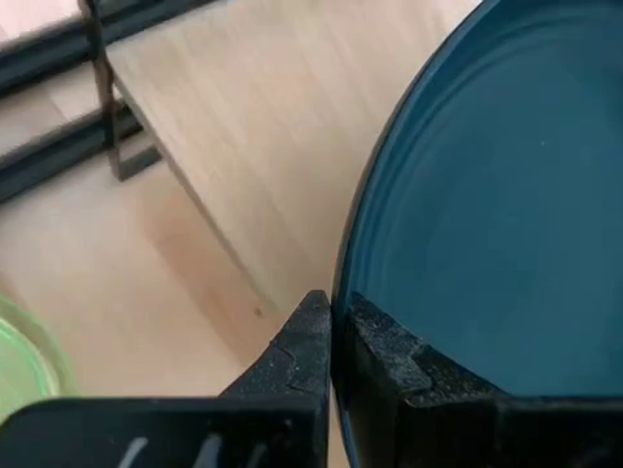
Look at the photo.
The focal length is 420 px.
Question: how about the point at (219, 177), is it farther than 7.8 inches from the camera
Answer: no

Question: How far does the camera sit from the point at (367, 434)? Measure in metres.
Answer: It's roughly 0.072 metres from the lens.

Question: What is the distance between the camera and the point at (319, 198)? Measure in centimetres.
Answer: The depth is 16.8 centimetres.

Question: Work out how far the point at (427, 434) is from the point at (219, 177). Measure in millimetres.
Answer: My estimate is 121 millimetres.

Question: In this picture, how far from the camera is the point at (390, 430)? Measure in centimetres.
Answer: Close to 6.2 centimetres.

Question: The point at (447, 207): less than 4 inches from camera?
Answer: no

